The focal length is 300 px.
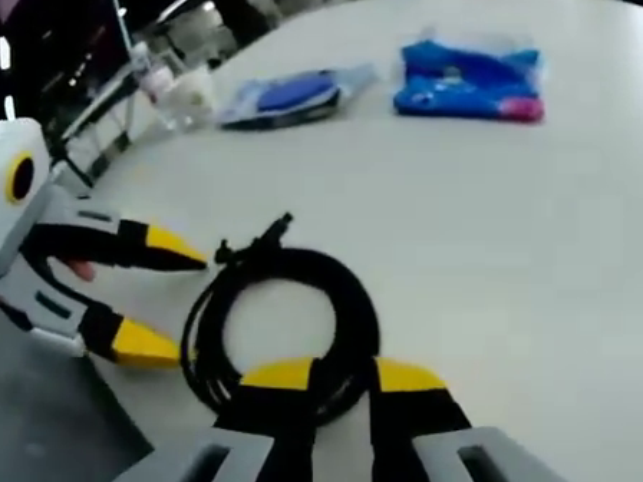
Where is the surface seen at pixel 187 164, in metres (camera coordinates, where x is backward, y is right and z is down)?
(-0.351, -0.171, -0.095)

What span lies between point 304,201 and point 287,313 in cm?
8.6

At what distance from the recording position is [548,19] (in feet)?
1.001

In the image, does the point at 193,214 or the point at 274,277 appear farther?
the point at 193,214

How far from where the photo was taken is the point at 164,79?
41.1cm

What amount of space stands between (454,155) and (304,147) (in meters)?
0.133

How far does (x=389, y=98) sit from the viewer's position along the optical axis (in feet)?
0.883

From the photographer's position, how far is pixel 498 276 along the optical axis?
0.426 feet

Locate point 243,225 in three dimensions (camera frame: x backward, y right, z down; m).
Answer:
(-0.226, -0.059, -0.011)

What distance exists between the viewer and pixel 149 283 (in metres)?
0.230

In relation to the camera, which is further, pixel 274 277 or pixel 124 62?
pixel 124 62

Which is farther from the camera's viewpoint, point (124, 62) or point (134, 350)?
point (124, 62)

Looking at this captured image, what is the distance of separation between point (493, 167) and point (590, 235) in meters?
0.079

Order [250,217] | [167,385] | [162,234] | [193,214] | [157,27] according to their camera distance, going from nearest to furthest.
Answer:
[167,385]
[162,234]
[250,217]
[193,214]
[157,27]

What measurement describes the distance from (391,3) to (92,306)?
0.904 meters

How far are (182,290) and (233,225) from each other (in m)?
0.064

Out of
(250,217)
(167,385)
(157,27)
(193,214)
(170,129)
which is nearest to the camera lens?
(167,385)

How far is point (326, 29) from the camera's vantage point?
597mm

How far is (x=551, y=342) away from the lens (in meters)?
0.100

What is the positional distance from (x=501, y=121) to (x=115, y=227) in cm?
29.4

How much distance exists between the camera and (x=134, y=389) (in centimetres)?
16.7

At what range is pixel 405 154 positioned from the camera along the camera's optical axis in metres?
0.209

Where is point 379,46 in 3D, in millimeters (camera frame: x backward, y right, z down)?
(-386, 85, -293)
